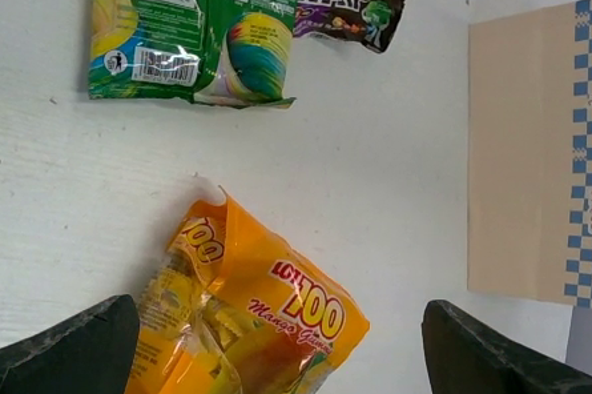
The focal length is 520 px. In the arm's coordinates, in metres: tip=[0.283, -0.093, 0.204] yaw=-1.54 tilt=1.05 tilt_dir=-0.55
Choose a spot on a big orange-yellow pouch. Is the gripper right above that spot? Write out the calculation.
Big orange-yellow pouch: at (245, 325)
Spot straight below the gripper: (54, 264)
Offset right in the picture ≈ 0.089 m
Offset up in the picture ≈ -0.039 m
Picture right, in the arm's axes = (cos(yaw), sin(yaw)) = (cos(-1.54), sin(-1.54)) = (0.031, -1.000)
Picture up, in the arm's axes = (-sin(yaw), cos(yaw)) = (1.000, 0.031)
Move = offset right × picture right + offset up × picture up = 0.089 × (0.031, -1.000) + (-0.039) × (1.000, 0.031) = (-0.036, -0.090) m
Goal = tip + move = (0.283, -0.093) + (-0.036, -0.090) = (0.247, -0.183) m
Distance to move = √((-0.036)² + (-0.090)²) = 0.097 m
Lined up (within 0.02 m)? 0.097 ≥ 0.02, so no
